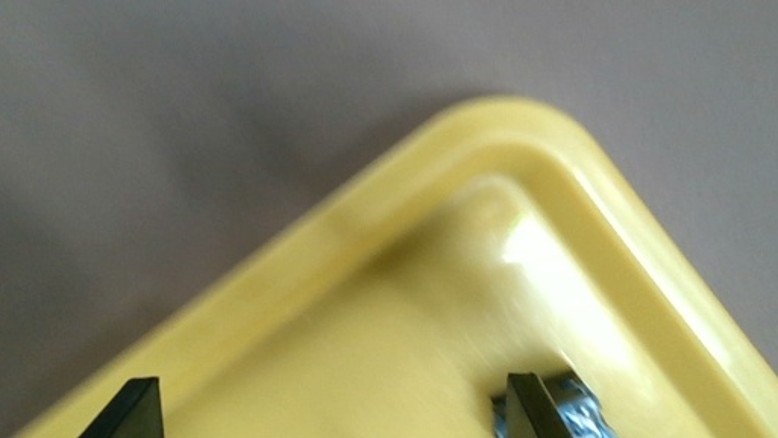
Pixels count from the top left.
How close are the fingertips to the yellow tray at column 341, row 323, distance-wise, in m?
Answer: 0.056 m
